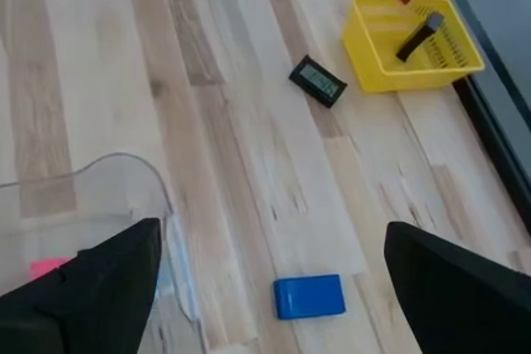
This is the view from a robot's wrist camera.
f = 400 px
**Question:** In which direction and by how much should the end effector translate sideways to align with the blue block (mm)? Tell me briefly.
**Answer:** 56 mm to the right.

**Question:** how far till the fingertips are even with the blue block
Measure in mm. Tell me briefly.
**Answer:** 206 mm forward.

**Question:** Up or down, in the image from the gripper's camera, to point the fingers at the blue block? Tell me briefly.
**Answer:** Move the hand down.

